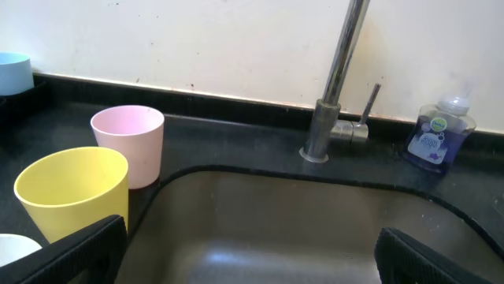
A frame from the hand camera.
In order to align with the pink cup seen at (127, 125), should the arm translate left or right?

Left.

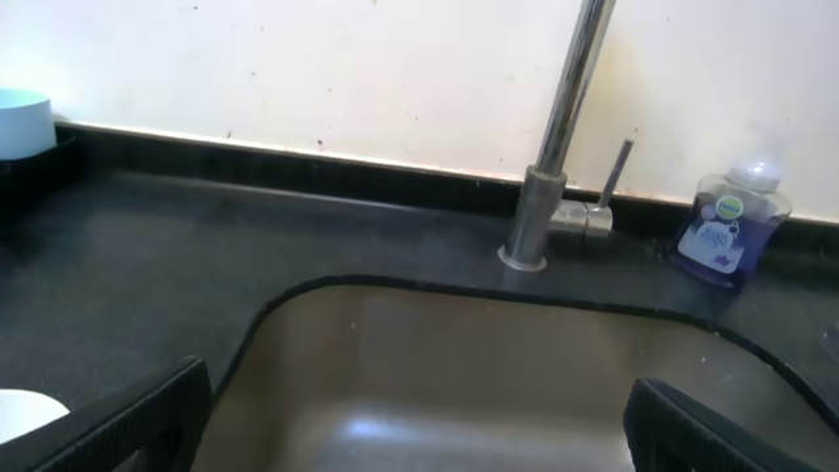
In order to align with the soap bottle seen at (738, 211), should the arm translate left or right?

Right.

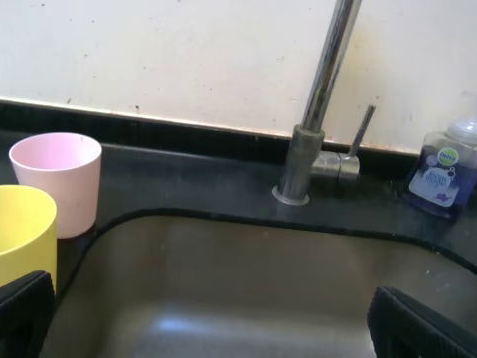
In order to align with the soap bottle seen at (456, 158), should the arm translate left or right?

Right.

